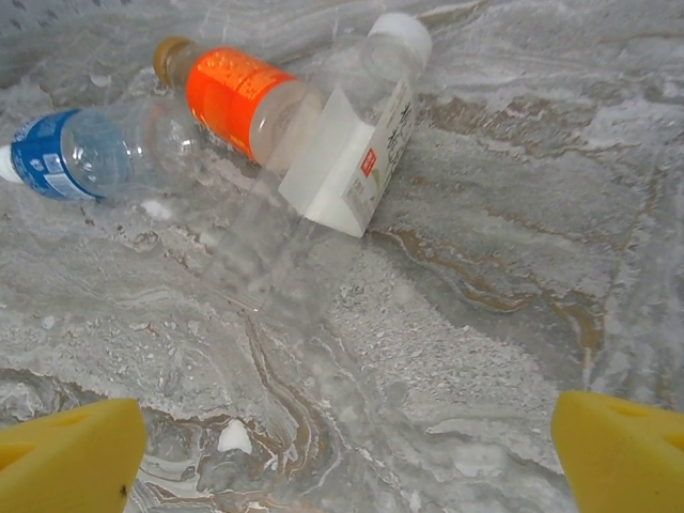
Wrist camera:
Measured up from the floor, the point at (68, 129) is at 6.3 centimetres.
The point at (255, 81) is 6.3 centimetres above the floor.
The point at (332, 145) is 6.0 centimetres above the floor.
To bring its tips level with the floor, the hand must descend 13.6 centimetres.
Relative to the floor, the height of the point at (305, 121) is 5.9 centimetres.
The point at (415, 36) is 5.3 centimetres above the floor.
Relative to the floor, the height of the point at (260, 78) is 6.2 centimetres.
